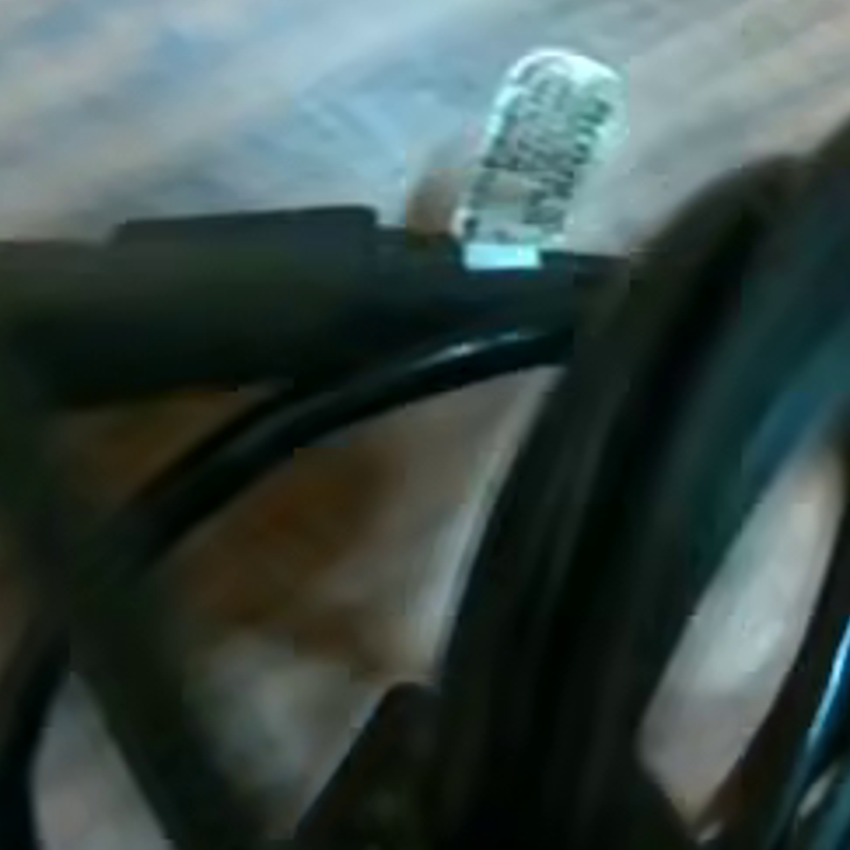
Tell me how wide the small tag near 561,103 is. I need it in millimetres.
12 millimetres.
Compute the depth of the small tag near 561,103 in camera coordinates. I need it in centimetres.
13.3 centimetres.
